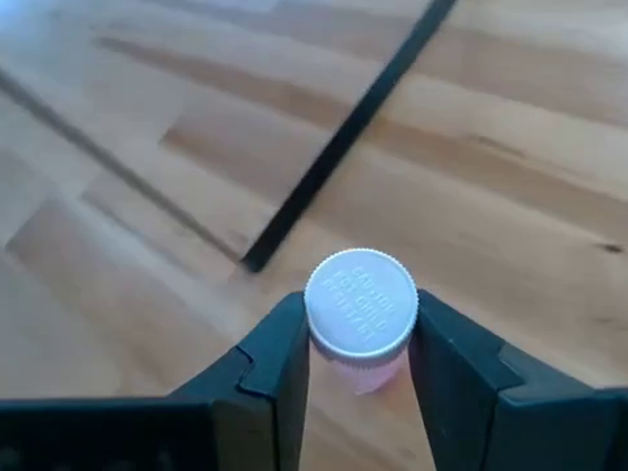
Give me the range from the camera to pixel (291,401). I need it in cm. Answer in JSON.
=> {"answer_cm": 7.3}
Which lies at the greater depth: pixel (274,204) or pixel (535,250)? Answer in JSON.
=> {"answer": "pixel (274,204)"}
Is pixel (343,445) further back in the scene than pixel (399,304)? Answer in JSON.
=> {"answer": true}
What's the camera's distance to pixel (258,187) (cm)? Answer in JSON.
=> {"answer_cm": 20.1}
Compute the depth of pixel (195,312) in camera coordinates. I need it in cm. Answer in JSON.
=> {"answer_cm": 18.3}
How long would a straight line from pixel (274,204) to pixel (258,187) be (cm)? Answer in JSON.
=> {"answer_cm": 1.3}
